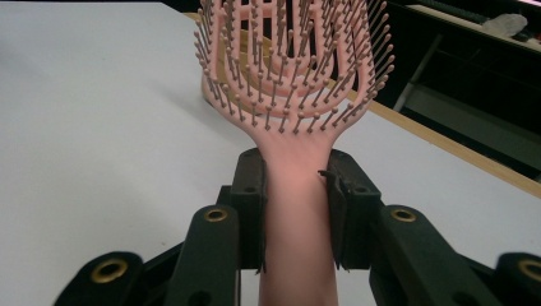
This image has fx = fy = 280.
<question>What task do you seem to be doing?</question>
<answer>I seem to be gripping a pink hairbrush by its handle over a white table.</answer>
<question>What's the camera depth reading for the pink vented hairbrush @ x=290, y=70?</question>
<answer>97 mm</answer>
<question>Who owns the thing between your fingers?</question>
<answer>I can't tell from the photo.</answer>
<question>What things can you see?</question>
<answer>A pink hairbrush, black gripper fingers, a white tabletop with a wood-coloured edge, and a small pale object in the background.</answer>
